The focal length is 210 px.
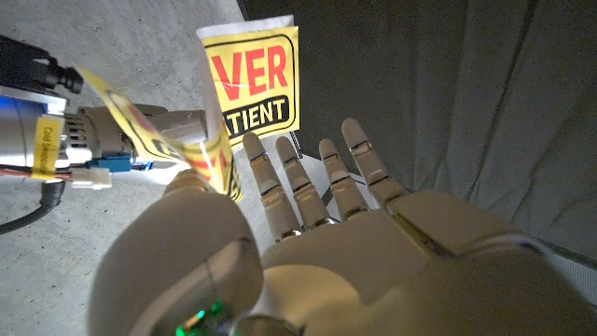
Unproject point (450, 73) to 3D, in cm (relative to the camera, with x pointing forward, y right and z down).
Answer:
(46.0, 34.5, -20.4)

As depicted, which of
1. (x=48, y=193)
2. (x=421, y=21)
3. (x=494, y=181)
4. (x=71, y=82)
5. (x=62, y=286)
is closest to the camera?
(x=71, y=82)

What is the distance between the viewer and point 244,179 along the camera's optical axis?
106.9 cm

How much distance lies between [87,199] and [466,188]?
1.132m

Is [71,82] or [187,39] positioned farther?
[187,39]

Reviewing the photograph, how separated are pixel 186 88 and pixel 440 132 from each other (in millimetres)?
824

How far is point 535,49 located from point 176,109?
0.922 meters

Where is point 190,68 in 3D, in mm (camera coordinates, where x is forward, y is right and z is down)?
(742, -369, -344)

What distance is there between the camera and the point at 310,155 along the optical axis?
43.55 inches

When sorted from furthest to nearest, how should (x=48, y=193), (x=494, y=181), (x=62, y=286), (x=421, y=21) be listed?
(x=62, y=286)
(x=494, y=181)
(x=421, y=21)
(x=48, y=193)

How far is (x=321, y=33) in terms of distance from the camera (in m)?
0.613

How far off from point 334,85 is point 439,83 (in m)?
0.307

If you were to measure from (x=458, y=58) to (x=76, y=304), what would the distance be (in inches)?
49.21

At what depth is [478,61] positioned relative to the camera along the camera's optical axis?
41.5 cm

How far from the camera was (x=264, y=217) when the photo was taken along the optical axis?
4.141 ft

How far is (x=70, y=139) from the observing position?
16.0 cm

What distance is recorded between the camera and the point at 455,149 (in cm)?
55.7

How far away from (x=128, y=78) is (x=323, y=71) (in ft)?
1.976

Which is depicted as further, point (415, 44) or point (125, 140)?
point (415, 44)

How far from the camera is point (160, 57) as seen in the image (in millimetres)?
669

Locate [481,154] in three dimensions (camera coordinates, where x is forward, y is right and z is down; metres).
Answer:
(0.520, 0.470, -0.044)

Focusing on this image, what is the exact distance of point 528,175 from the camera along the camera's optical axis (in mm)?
479
